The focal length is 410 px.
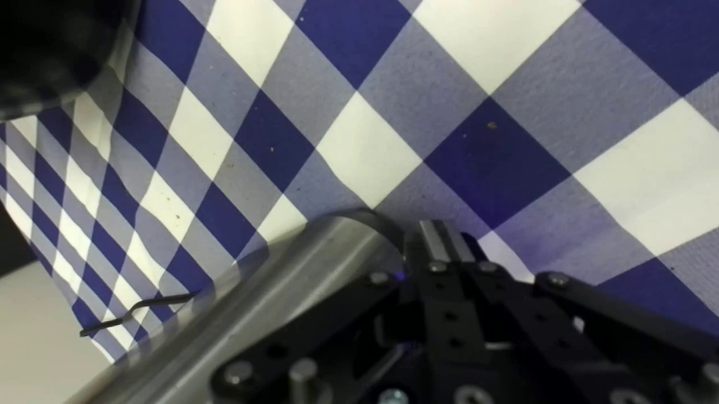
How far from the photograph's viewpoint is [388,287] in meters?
0.116

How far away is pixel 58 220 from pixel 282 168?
34.7 cm

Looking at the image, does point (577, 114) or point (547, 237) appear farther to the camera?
point (547, 237)

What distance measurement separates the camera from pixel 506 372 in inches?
3.40

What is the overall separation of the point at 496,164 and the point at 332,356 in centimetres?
12.2

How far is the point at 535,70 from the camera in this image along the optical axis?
161mm

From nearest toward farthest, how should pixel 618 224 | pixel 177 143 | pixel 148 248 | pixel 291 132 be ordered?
pixel 618 224 < pixel 291 132 < pixel 177 143 < pixel 148 248

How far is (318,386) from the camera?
0.085 metres

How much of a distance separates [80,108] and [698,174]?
395 mm

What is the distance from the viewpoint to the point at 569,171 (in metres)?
0.169

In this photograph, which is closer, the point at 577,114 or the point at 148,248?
the point at 577,114

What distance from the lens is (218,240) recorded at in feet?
1.018

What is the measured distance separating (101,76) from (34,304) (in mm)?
570

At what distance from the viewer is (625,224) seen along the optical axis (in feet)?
0.548

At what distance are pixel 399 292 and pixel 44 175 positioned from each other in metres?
0.447

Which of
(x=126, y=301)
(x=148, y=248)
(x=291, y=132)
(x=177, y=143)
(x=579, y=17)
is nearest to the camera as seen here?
(x=579, y=17)

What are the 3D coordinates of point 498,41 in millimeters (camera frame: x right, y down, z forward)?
(55, -64, 163)

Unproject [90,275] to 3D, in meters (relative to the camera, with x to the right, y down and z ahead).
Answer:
(-0.306, 0.083, 0.469)

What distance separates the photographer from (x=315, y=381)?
0.085 metres

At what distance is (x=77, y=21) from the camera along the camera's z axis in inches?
8.70

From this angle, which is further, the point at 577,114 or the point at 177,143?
the point at 177,143

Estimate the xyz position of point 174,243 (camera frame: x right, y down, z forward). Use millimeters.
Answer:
(-155, 33, 344)

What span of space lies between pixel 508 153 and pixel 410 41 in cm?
6.4
